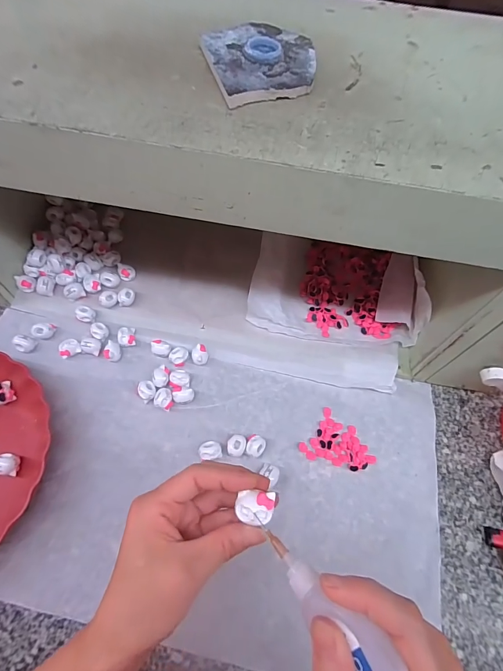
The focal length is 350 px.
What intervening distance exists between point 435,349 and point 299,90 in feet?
1.017

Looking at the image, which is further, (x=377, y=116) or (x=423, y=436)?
(x=423, y=436)

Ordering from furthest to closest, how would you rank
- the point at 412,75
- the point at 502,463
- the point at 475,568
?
the point at 502,463 > the point at 475,568 > the point at 412,75

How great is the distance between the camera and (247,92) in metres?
0.250

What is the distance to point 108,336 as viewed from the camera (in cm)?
47.3

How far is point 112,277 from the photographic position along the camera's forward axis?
1.618ft

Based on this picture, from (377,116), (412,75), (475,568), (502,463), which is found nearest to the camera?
(377,116)

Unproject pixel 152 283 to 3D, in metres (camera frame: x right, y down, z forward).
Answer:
(-0.146, -0.076, 0.512)

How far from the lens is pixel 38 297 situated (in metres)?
0.477

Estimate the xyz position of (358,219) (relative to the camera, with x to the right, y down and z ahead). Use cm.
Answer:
(8.0, -8.7, 26.0)

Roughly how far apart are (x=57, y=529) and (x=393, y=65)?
54.3 cm

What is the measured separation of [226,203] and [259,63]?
112 millimetres

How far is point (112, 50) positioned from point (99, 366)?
0.331 meters

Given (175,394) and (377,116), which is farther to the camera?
(175,394)

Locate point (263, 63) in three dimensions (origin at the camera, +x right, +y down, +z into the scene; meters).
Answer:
(0.010, -0.209, 0.268)

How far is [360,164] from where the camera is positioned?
0.766 feet

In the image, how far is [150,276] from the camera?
0.523 m

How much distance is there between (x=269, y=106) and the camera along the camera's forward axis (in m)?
0.255

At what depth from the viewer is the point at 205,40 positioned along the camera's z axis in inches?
11.05

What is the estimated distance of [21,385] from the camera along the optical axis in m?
0.423

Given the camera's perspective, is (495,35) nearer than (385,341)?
Yes

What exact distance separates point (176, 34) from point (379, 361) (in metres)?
0.408

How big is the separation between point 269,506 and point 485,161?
0.908ft
